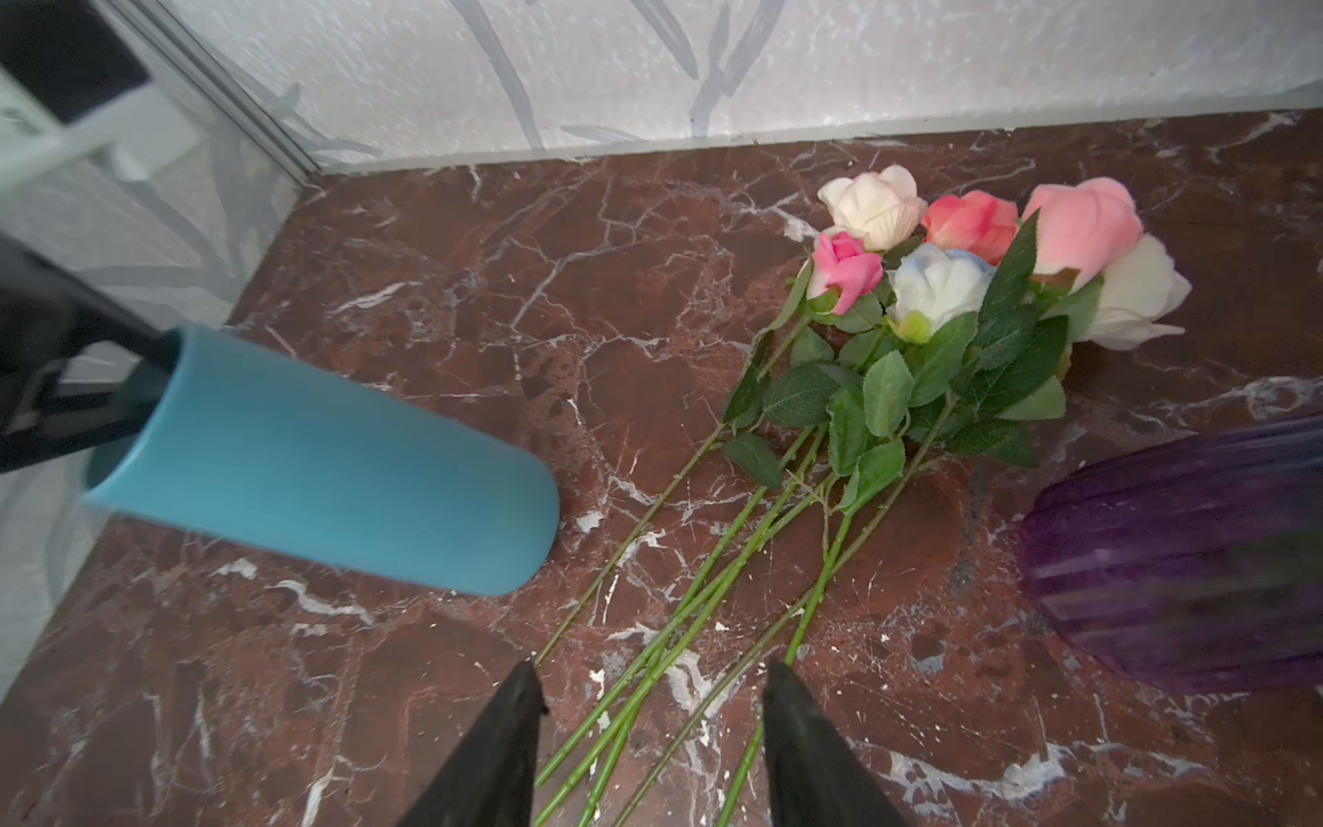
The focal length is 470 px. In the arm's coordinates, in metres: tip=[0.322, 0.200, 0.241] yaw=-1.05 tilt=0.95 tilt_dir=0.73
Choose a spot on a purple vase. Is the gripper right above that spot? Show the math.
Purple vase: at (1173, 544)
Going straight down, the gripper lands at: (740, 666)
Error right in the picture ≈ 0.186 m
Error up in the picture ≈ 0.042 m
Picture right, in the arm's axes = (cos(yaw), sin(yaw)) = (cos(-1.05), sin(-1.05)) = (0.498, -0.867)
Picture up, in the arm's axes = (-sin(yaw), cos(yaw)) = (0.867, 0.498)
Move = error right × picture right + error up × picture up = 0.186 × (0.498, -0.867) + 0.042 × (0.867, 0.498) = (0.129, -0.140) m
New position = tip + move = (0.322, 0.200) + (0.129, -0.140) = (0.451, 0.060) m
Distance to move = √(0.129² + (-0.140)²) = 0.190 m
Lined up (within 0.02 m)? 0.190 ≥ 0.02, so no
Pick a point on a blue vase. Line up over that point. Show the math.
Blue vase: at (278, 457)
Going straight down, the gripper lands at: (740, 666)
Error right in the picture ≈ -0.164 m
Error up in the picture ≈ 0.076 m
Picture right, in the arm's axes = (cos(yaw), sin(yaw)) = (cos(-1.05), sin(-1.05)) = (0.498, -0.867)
Picture up, in the arm's axes = (-sin(yaw), cos(yaw)) = (0.867, 0.498)
Move = error right × picture right + error up × picture up = -0.164 × (0.498, -0.867) + 0.076 × (0.867, 0.498) = (-0.016, 0.180) m
New position = tip + move = (0.322, 0.200) + (-0.016, 0.180) = (0.306, 0.380) m
Distance to move = √((-0.016)² + 0.180²) = 0.181 m
Lined up before the move (within 0.02 m)? 0.181 ≥ 0.02, so no
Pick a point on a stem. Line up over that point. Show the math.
Stem: at (829, 570)
Going straight down, the gripper lands at: (740, 666)
Error right in the picture ≈ 0.061 m
Error up in the picture ≈ 0.050 m
Picture right, in the arm's axes = (cos(yaw), sin(yaw)) = (cos(-1.05), sin(-1.05)) = (0.498, -0.867)
Picture up, in the arm's axes = (-sin(yaw), cos(yaw)) = (0.867, 0.498)
Move = error right × picture right + error up × picture up = 0.061 × (0.498, -0.867) + 0.050 × (0.867, 0.498) = (0.074, -0.028) m
New position = tip + move = (0.322, 0.200) + (0.074, -0.028) = (0.396, 0.172) m
Distance to move = √(0.074² + (-0.028)²) = 0.079 m
Lined up before the move (within 0.02 m)? 0.079 ≥ 0.02, so no
